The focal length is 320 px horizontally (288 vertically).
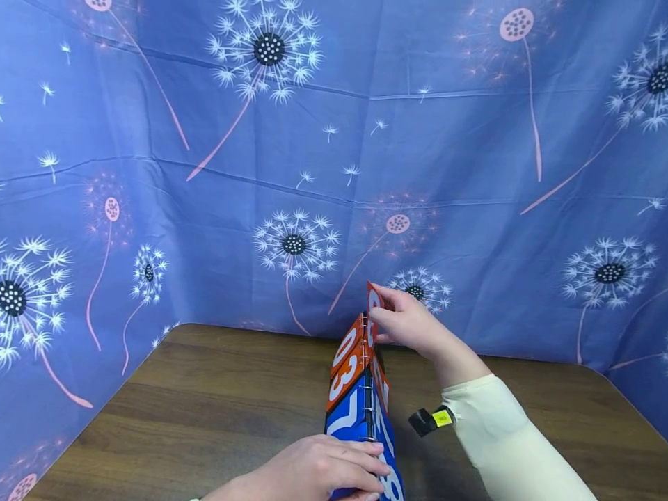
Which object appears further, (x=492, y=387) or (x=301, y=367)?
(x=301, y=367)

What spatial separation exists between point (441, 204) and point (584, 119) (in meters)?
0.258

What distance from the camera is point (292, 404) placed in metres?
0.608

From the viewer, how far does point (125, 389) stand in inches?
23.92

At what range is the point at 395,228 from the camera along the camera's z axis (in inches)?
24.46

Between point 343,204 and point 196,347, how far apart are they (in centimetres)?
50.3

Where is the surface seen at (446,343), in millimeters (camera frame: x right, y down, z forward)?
(137, 127, 409)

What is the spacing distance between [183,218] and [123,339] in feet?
0.943

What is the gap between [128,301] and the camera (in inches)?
22.80

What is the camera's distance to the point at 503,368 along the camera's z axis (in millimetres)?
762

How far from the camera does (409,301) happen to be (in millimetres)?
454

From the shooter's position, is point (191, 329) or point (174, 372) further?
point (191, 329)

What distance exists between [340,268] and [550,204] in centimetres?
40.7

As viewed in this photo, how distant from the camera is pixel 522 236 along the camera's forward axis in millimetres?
647

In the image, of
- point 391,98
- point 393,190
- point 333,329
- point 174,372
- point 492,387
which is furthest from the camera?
point 333,329

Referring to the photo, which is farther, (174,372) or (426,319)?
(174,372)

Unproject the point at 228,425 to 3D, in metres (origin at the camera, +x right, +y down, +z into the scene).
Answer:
(-0.187, 0.344, 0.558)

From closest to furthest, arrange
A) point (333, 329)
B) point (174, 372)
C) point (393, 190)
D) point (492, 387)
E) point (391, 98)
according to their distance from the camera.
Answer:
point (492, 387) < point (391, 98) < point (393, 190) < point (174, 372) < point (333, 329)

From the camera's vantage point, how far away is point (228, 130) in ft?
1.857

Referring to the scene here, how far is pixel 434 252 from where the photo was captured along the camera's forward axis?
2.154 ft

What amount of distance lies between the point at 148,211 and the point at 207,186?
139 millimetres

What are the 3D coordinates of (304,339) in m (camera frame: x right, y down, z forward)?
(-0.076, 0.248, 0.811)

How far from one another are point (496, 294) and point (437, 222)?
0.230m
